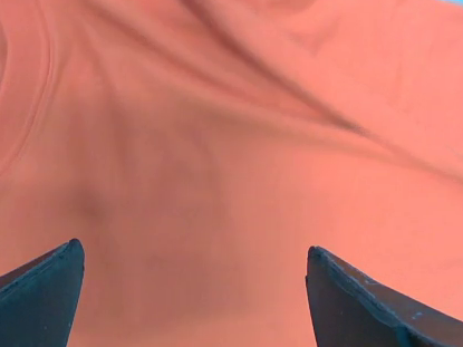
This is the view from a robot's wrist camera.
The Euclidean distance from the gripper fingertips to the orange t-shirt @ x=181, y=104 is 0.127 meters.
